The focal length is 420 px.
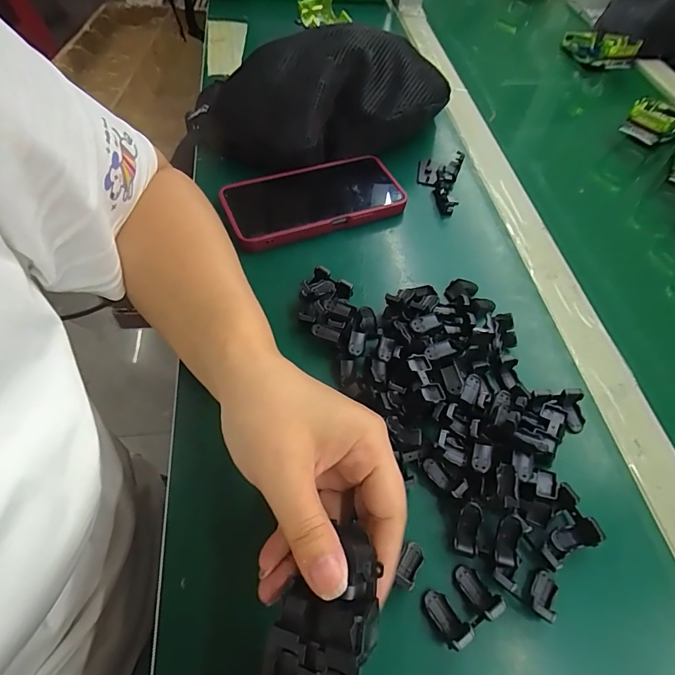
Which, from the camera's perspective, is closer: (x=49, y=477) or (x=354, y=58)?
(x=49, y=477)

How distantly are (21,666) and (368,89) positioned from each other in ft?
1.682

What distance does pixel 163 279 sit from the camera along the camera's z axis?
0.275 metres

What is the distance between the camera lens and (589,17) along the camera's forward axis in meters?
0.712

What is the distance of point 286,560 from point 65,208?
21.5 centimetres

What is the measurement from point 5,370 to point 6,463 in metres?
0.042

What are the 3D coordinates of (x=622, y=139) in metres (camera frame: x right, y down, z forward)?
(0.358, -0.248, 0.527)

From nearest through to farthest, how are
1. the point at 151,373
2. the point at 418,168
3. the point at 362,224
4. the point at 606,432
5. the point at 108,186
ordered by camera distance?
the point at 108,186 → the point at 606,432 → the point at 362,224 → the point at 418,168 → the point at 151,373

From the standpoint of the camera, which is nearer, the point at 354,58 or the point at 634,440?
the point at 634,440

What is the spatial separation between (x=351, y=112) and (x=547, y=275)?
9.58 inches

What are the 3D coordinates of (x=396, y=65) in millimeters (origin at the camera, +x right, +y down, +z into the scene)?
(57, -260, 401)

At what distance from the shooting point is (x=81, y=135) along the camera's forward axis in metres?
0.228

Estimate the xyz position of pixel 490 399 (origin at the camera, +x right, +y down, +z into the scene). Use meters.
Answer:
(0.107, 0.043, 0.292)

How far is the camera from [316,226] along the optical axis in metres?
0.374

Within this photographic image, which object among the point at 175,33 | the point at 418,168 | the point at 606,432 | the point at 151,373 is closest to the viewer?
the point at 606,432

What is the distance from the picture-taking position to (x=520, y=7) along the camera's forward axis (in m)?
0.788

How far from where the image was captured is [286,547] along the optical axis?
0.683 feet

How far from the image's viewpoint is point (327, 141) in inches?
16.67

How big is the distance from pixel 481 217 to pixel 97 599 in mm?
445

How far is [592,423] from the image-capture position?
0.294 meters

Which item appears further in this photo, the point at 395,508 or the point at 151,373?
the point at 151,373

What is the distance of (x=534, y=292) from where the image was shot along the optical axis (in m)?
0.355

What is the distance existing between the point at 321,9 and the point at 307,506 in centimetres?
65.8
